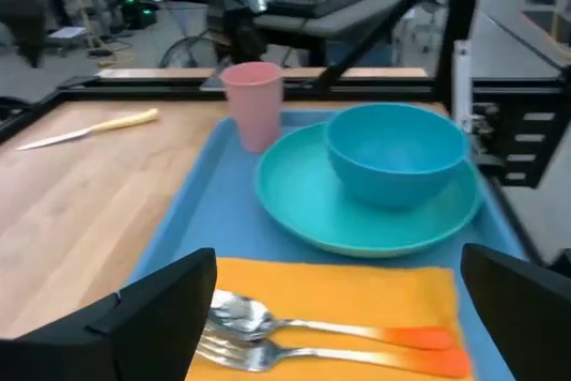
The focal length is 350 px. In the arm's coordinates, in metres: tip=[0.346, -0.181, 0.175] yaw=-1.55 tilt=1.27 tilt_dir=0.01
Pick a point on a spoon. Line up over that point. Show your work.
Spoon: pixel (248, 315)
Where the gripper would land: below the image
Error right in the image ≈ -0.052 m
Error up in the image ≈ 0.092 m
Image right, in the arm's axes = (cos(yaw), sin(yaw)) = (cos(-1.55), sin(-1.55)) = (0.021, -1.000)
Image up, in the arm's axes = (-sin(yaw), cos(yaw)) = (1.000, 0.021)
Move = error right * image right + error up * image up = -0.052 * (0.021, -1.000) + 0.092 * (1.000, 0.021) = (0.091, 0.054) m
Goal = tip + move = (0.346, -0.181) + (0.091, 0.054) = (0.437, -0.127) m
Length of the move = sqrt(0.091^2 + 0.054^2) = 0.106 m
Lined up already (within 0.02 m)? 0.106 >= 0.02, so no
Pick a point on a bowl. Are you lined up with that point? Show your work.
Bowl: pixel (394, 150)
Where the gripper would land: below the image
Error right in the image ≈ 0.105 m
Error up in the image ≈ 0.302 m
Image right, in the arm's axes = (cos(yaw), sin(yaw)) = (cos(-1.55), sin(-1.55)) = (0.021, -1.000)
Image up, in the arm's axes = (-sin(yaw), cos(yaw)) = (1.000, 0.021)
Move = error right * image right + error up * image up = 0.105 * (0.021, -1.000) + 0.302 * (1.000, 0.021) = (0.304, -0.099) m
Goal = tip + move = (0.346, -0.181) + (0.304, -0.099) = (0.650, -0.280) m
Length of the move = sqrt(0.304^2 + (-0.099)^2) = 0.320 m
Lined up (within 0.02 m)? 0.320 >= 0.02, so no
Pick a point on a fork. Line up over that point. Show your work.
Fork: pixel (269, 351)
Where the gripper would land: below the image
Error right in the image ≈ -0.033 m
Error up in the image ≈ 0.065 m
Image right, in the arm's axes = (cos(yaw), sin(yaw)) = (cos(-1.55), sin(-1.55)) = (0.021, -1.000)
Image up, in the arm's axes = (-sin(yaw), cos(yaw)) = (1.000, 0.021)
Move = error right * image right + error up * image up = -0.033 * (0.021, -1.000) + 0.065 * (1.000, 0.021) = (0.064, 0.034) m
Goal = tip + move = (0.346, -0.181) + (0.064, 0.034) = (0.410, -0.147) m
Length of the move = sqrt(0.064^2 + 0.034^2) = 0.072 m
Lined up already (within 0.02 m)? 0.072 >= 0.02, so no
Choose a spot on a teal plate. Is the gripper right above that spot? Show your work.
Teal plate: pixel (302, 209)
Where the gripper would land: below the image
Error right in the image ≈ -0.008 m
Error up in the image ≈ 0.237 m
Image right, in the arm's axes = (cos(yaw), sin(yaw)) = (cos(-1.55), sin(-1.55)) = (0.021, -1.000)
Image up, in the arm's axes = (-sin(yaw), cos(yaw)) = (1.000, 0.021)
Move = error right * image right + error up * image up = -0.008 * (0.021, -1.000) + 0.237 * (1.000, 0.021) = (0.237, 0.013) m
Goal = tip + move = (0.346, -0.181) + (0.237, 0.013) = (0.583, -0.168) m
Length of the move = sqrt(0.237^2 + 0.013^2) = 0.237 m
Lined up (within 0.02 m)? 0.237 >= 0.02, so no
